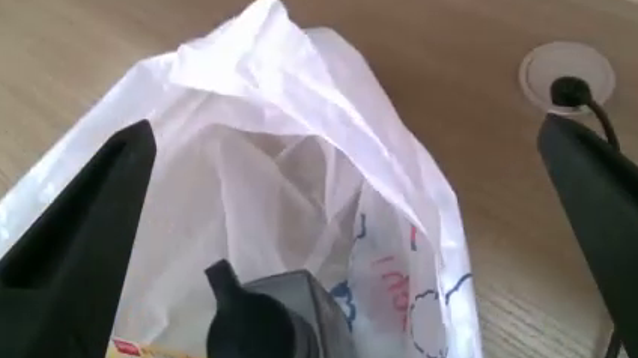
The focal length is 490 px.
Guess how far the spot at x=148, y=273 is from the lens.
31.6cm from the camera.
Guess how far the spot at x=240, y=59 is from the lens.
19.9cm from the camera.
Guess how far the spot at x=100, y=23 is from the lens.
44.4cm from the camera.
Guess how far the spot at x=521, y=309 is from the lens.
27.3cm from the camera.
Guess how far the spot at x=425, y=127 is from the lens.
33.2cm from the camera.
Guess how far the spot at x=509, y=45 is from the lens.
35.1cm from the camera.
